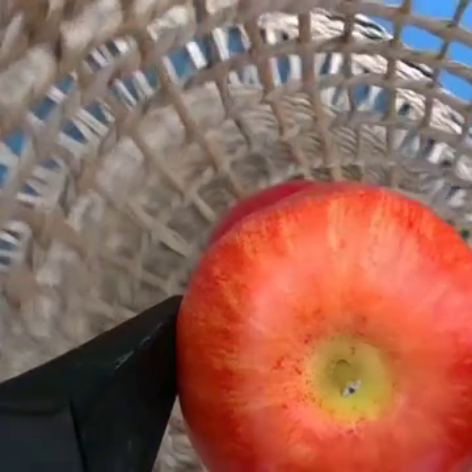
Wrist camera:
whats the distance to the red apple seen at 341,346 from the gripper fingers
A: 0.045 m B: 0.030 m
B: 0.030 m
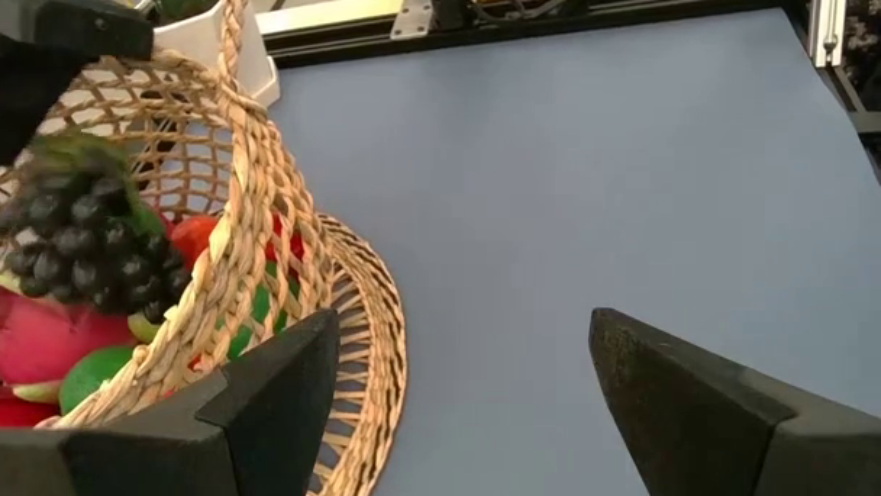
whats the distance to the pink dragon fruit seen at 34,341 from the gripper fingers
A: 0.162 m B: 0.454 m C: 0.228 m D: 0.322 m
D: 0.322 m
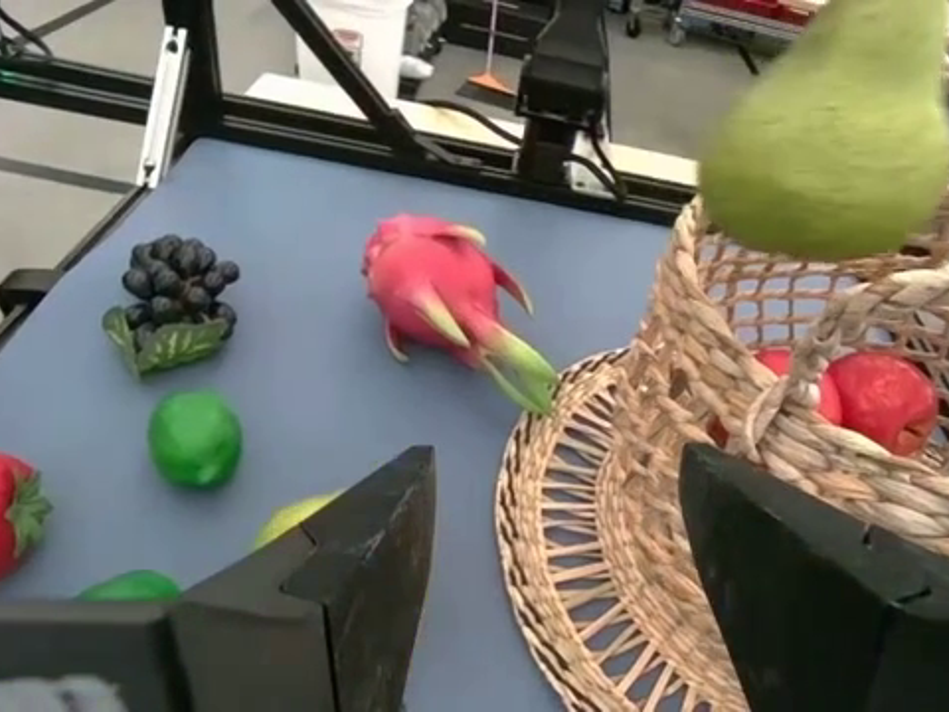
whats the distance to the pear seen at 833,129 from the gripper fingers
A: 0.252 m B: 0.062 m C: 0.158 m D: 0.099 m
C: 0.158 m
